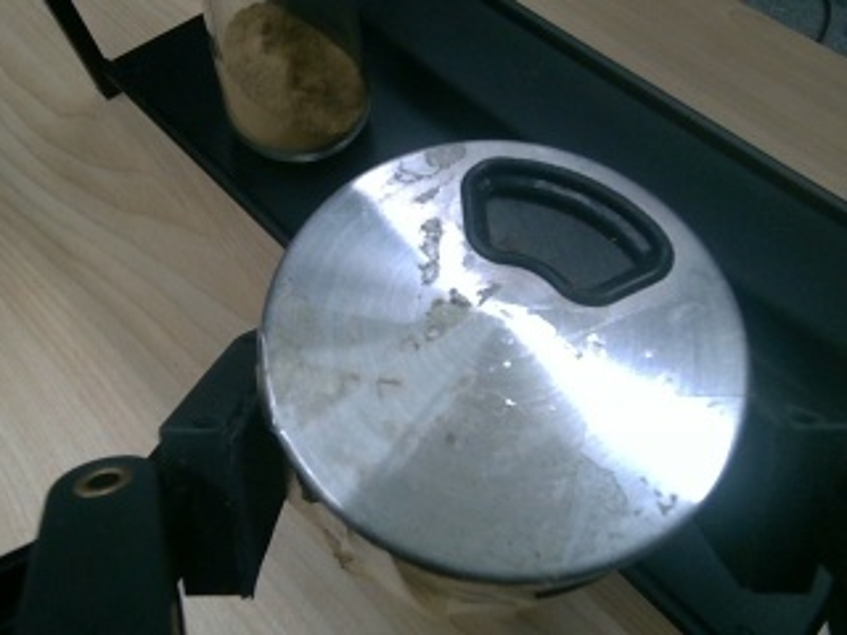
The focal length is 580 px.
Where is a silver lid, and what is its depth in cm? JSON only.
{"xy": [506, 416], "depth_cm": 7.0}
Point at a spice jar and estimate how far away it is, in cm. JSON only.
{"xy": [284, 41], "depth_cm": 21.8}
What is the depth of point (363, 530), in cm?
6.4
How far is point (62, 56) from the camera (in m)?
0.317
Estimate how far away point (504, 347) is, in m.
0.074
